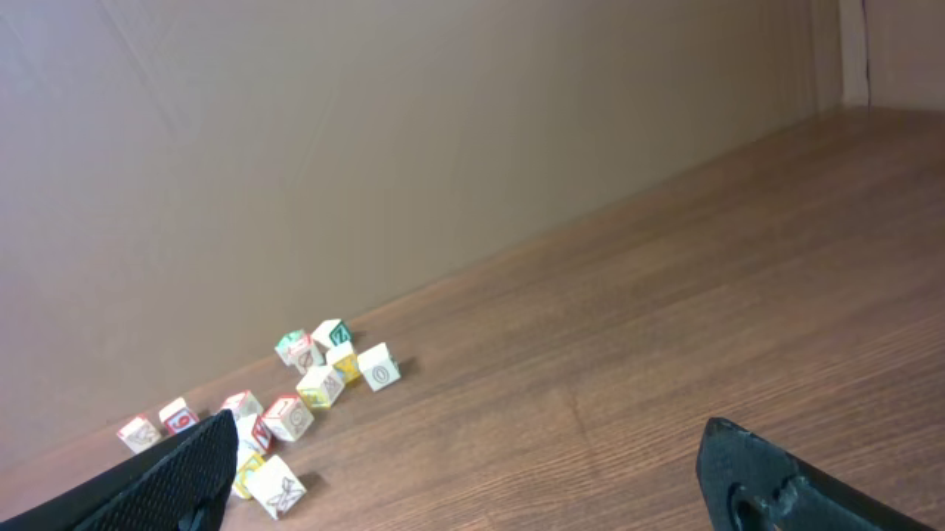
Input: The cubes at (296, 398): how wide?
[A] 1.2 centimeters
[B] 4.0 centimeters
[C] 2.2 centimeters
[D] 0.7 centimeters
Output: B
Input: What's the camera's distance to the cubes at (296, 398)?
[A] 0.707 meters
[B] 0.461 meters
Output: B
